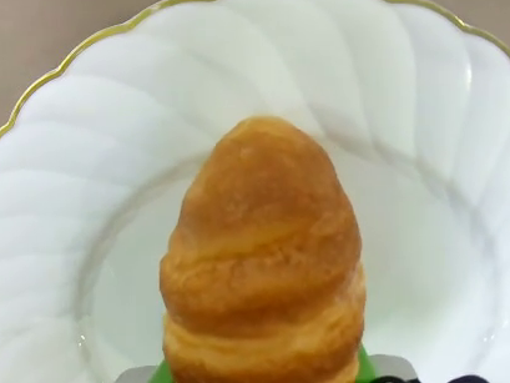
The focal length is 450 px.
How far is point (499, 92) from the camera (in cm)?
9.8
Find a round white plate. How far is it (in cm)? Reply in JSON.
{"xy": [56, 238], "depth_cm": 11.8}
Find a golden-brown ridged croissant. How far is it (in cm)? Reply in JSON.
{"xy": [261, 300], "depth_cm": 8.9}
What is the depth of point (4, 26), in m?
0.10
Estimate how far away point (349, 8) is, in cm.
8.9
